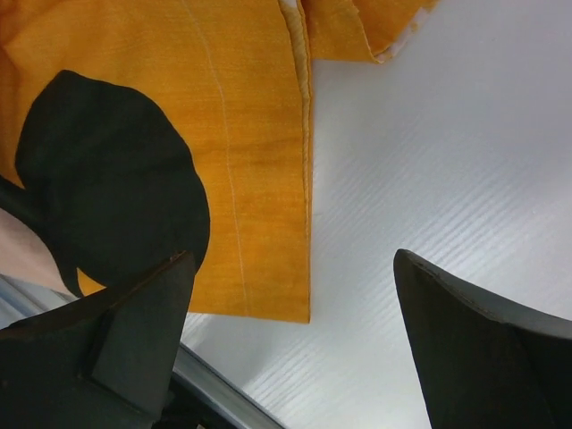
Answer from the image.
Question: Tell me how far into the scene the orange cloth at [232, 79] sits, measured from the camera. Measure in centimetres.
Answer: 19.1 centimetres

